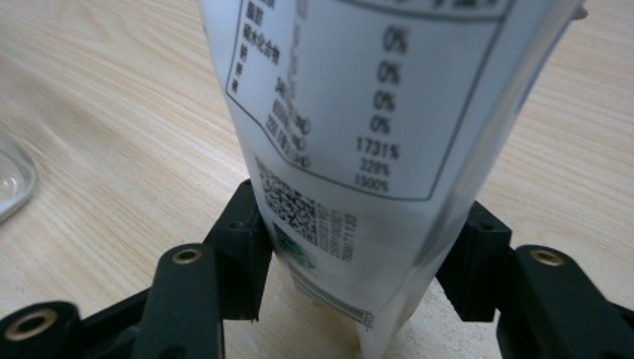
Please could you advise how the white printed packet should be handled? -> Grip gently; avoid squeezing or puncturing it.
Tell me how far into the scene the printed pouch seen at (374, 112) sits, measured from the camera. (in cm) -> 4.5cm.
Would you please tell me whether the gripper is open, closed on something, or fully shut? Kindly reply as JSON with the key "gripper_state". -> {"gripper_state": "closed on something"}
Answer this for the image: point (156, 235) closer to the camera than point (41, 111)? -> Yes.
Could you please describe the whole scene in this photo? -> A white packet printed with Chinese text, a table of percentages and a square code is held between two black gripper fingers. Behind it is a light wood-grain surface. Part of a clear, transparent object is visible at the left edge.
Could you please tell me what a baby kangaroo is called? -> A baby kangaroo is called a joey.
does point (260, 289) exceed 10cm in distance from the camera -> No.
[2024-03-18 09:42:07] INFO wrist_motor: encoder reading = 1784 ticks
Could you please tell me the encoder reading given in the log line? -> The encoder reading is 1784 ticks.
